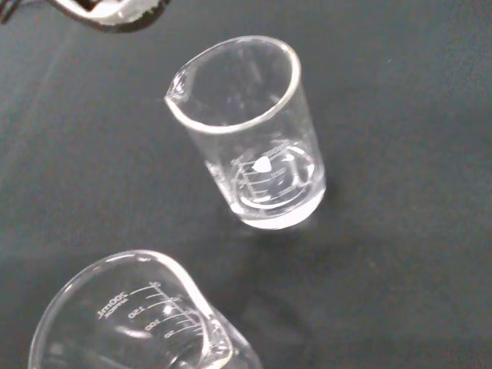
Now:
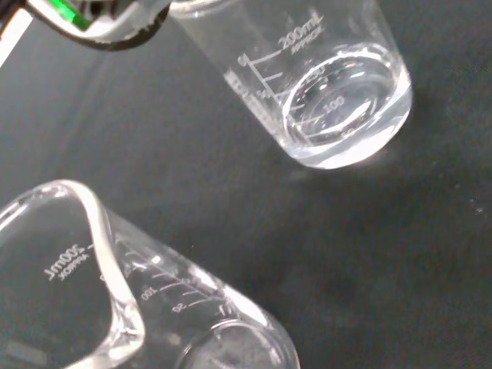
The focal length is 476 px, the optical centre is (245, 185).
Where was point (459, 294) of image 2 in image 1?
[364, 318]
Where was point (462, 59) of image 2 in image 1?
[355, 160]
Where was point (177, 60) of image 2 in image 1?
[117, 120]
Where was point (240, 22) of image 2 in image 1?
[239, 139]
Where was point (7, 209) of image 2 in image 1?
[88, 270]
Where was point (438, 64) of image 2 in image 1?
[340, 161]
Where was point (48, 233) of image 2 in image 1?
[111, 286]
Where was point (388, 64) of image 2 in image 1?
[312, 160]
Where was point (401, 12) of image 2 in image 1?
[311, 116]
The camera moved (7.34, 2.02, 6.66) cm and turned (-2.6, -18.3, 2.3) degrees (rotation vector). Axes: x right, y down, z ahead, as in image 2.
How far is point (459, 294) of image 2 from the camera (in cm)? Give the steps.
Same point in image 1: (364, 318)
Lens distortion: small
Without the rotation = (364, 318) rotated by (2.6, 18.3, -2.3) degrees = (549, 304)
Disparity in x = 549 - 459 = 90 px
Pixels from centre = 549 - 245 = 304 px
Depth = (focal length × move right - pixels from centre × move ahead) / disparity = (476 × 7.34 - 304 × 6.66) / 90 = (3493.84 - 2024.64) / 90 = 1469.2 / 90 = 16.3 cm
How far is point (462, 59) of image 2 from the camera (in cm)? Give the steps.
Same point in image 1: (355, 160)
Lens distortion: small
Without the rotation = (355, 160) rotated by (2.6, 18.3, -2.3) degrees = (534, 125)
Disparity in x = 534 - 462 = 72 px
Pixels from centre = 534 - 245 = 289 px
Depth = (focal length × move right - pixels from centre × move ahead) / disparity = (476 × 7.34 - 289 × 6.66) / 72 = (3493.84 - 1924.74) / 72 = 1569.1 / 72 = 21.8 cm
